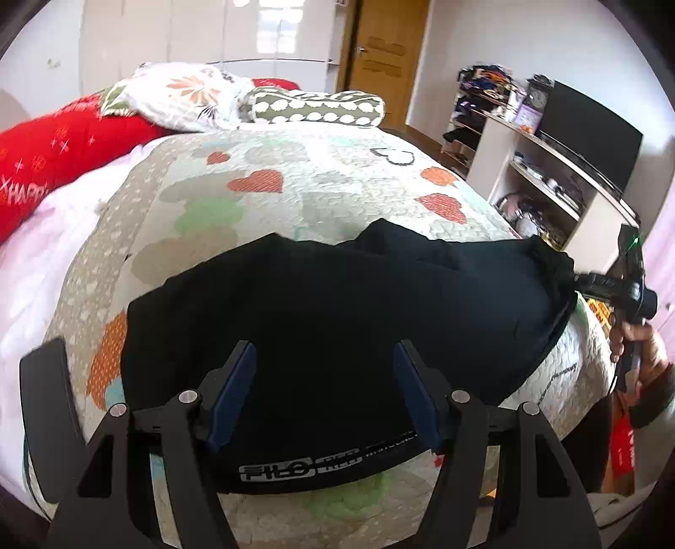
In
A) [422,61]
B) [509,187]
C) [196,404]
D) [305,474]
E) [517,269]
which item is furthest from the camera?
[422,61]

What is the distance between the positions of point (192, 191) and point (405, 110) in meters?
3.253

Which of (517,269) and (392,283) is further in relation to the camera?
(517,269)

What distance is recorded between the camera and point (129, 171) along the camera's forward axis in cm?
38.1

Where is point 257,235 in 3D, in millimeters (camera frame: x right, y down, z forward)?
(-78, -47, 290)

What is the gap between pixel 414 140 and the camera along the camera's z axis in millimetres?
2579

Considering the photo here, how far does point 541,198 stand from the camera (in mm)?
1271

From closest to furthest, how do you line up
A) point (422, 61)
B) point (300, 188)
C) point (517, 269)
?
point (517, 269), point (300, 188), point (422, 61)

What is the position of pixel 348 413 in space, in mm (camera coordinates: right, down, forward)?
(15, 86, 148)

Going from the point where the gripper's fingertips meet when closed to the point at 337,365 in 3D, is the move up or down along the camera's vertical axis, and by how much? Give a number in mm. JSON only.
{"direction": "down", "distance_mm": 23}

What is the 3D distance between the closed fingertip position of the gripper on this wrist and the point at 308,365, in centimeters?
3.9

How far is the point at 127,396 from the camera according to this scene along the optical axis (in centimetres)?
12.2

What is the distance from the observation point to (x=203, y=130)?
1.817ft

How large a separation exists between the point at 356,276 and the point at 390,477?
0.156m

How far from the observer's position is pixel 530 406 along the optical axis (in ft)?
0.199

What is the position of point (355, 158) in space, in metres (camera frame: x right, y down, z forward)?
(0.062, -0.236, 0.484)

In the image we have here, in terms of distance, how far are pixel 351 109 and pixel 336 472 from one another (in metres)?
0.812

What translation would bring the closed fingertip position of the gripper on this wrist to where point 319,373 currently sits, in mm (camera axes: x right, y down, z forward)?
(-3, 27, 29)

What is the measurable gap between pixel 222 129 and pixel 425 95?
2867mm

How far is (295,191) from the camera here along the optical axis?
0.370 meters

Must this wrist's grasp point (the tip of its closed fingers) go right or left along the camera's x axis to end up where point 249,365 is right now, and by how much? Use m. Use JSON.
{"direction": "left", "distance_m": 0.032}

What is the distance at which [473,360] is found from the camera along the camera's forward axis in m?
0.180

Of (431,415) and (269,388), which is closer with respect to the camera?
(431,415)

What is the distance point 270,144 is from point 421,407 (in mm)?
539

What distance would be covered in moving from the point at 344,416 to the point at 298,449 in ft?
0.119

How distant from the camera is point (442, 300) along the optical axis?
0.689 feet

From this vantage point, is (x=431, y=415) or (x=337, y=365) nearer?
(x=431, y=415)
